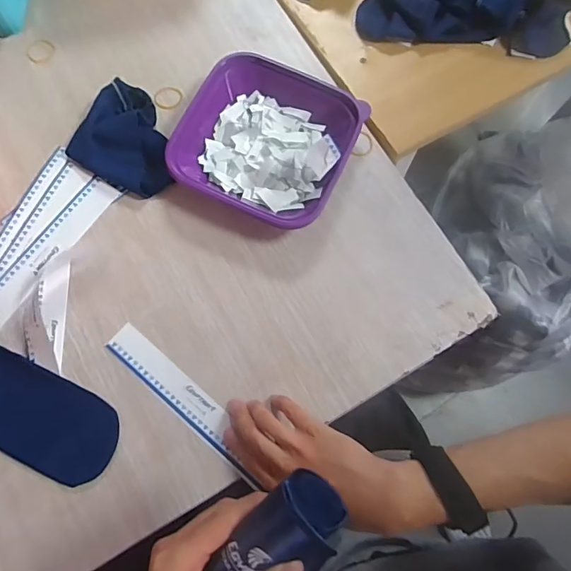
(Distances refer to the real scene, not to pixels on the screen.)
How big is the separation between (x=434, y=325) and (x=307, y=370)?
148 millimetres

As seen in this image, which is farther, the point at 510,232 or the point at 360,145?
the point at 510,232

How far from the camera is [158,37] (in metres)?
0.57

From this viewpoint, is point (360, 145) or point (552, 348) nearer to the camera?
point (360, 145)

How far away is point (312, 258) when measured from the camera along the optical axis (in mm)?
504

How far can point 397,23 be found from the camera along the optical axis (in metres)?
0.59

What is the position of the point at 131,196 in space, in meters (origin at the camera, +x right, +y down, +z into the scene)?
(-0.178, -0.103, 0.517)

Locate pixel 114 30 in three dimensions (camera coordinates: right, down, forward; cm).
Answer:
(-21.8, -32.5, 57.2)

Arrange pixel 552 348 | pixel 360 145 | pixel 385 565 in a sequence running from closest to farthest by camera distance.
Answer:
1. pixel 385 565
2. pixel 360 145
3. pixel 552 348

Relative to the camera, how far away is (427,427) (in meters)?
1.30

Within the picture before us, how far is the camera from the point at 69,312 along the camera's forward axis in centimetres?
47.6

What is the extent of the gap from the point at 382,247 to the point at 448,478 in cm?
24.7

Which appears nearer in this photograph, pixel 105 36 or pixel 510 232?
pixel 105 36

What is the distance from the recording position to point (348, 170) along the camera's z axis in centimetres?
53.6

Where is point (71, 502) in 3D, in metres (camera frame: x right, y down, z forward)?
(-0.204, 0.206, 0.427)

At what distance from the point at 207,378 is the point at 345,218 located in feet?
0.77

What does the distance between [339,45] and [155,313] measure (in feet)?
1.38

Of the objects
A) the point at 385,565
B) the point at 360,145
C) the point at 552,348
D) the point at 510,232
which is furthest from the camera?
the point at 552,348

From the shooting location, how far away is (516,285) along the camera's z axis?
779 mm

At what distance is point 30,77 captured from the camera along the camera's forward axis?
55.4 cm

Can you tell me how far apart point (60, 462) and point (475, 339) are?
2.452 feet

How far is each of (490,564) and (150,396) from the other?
1.214 feet

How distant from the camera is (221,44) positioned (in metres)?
0.58
